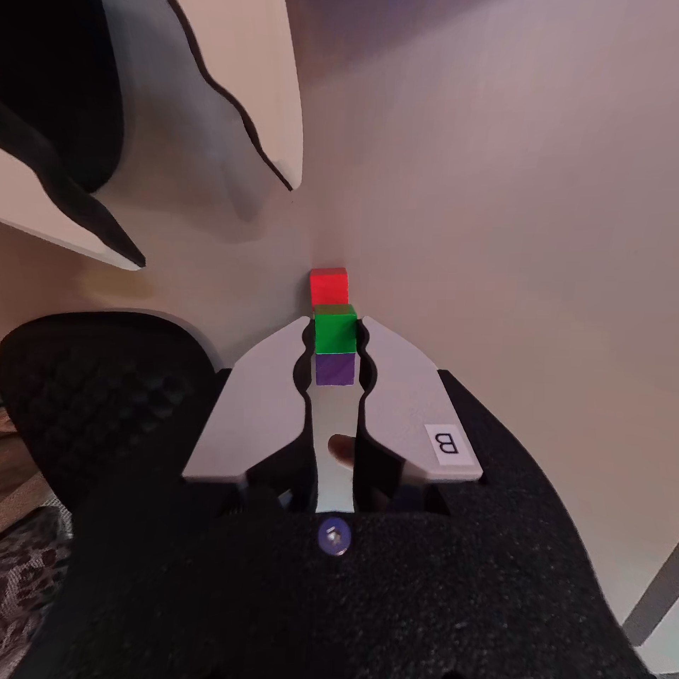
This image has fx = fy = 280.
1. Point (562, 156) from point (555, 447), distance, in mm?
around 208 mm
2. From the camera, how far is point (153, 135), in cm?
around 13.7 cm
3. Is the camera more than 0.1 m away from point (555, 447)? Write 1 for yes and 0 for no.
1
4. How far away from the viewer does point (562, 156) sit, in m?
around 0.147 m
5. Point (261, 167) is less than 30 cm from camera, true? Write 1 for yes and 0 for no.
1
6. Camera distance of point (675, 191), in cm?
around 15.5 cm
